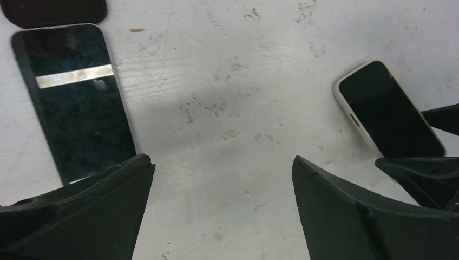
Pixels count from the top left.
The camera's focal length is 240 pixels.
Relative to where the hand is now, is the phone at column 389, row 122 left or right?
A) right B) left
A)
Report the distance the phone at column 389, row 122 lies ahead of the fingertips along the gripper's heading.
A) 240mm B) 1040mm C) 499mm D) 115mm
D)
